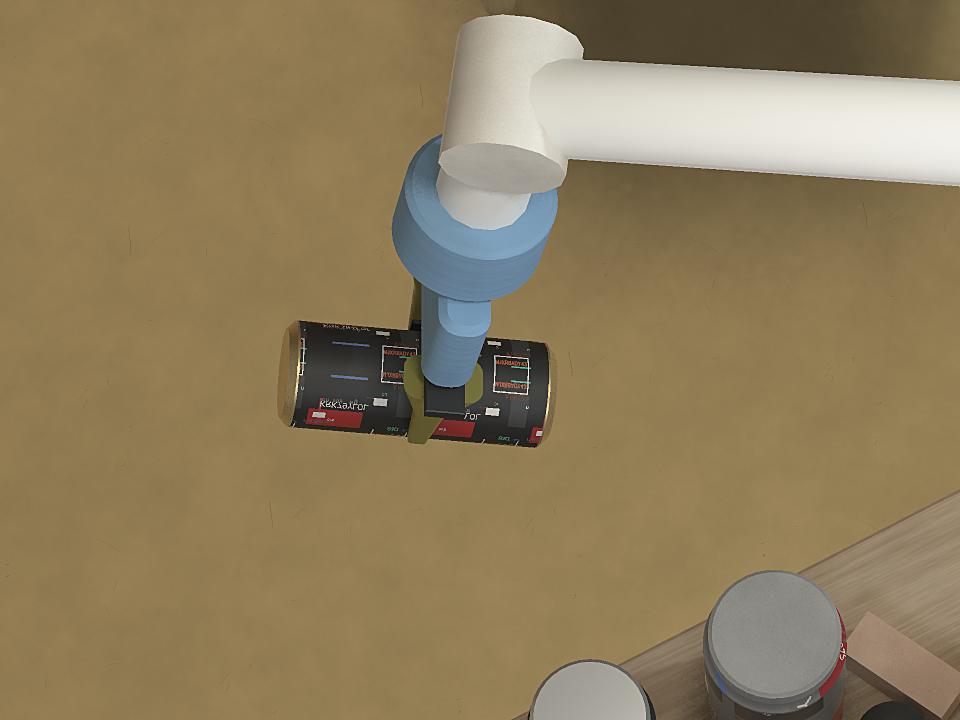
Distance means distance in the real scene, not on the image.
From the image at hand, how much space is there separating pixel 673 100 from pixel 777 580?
1.185 ft

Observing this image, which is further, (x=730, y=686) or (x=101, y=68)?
(x=101, y=68)

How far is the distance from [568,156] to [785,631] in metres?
0.340

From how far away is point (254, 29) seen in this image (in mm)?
3165

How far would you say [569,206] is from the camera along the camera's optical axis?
10.128 ft

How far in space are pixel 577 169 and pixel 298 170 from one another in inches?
9.20

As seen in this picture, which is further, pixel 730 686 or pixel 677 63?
pixel 677 63

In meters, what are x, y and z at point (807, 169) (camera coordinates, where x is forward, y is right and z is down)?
(1.570, 0.138, -0.080)

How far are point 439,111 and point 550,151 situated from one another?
4.977 ft

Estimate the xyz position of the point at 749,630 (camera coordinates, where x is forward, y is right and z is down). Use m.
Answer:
(1.855, 0.134, 0.135)

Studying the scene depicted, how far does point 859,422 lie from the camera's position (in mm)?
3003

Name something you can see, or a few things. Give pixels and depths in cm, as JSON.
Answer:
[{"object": "jar", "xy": [775, 651], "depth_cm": 185.1}]

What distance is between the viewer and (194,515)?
3.020m

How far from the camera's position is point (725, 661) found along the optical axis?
6.072ft

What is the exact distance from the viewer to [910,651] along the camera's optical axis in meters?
1.962

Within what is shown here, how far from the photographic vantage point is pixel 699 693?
6.533ft

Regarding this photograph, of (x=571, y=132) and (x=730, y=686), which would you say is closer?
(x=571, y=132)

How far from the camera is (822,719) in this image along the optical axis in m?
1.907
